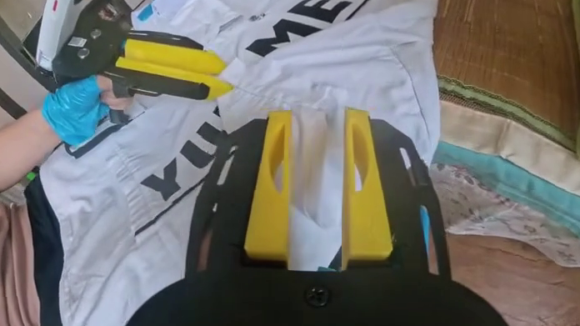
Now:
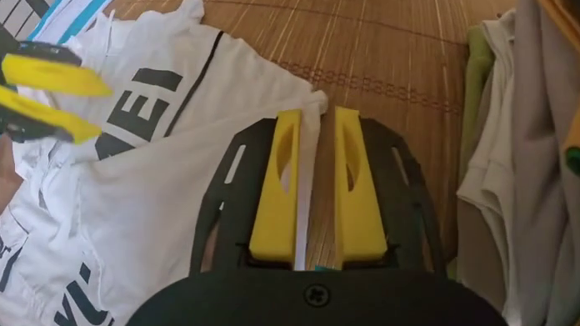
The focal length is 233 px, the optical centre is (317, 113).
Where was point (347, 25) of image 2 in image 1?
out of view
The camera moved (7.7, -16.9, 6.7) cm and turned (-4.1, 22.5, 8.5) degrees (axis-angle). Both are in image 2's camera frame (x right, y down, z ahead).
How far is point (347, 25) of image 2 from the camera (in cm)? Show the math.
Same point in image 1: out of view, so can't triangulate
Depth ≈ 26.5 cm
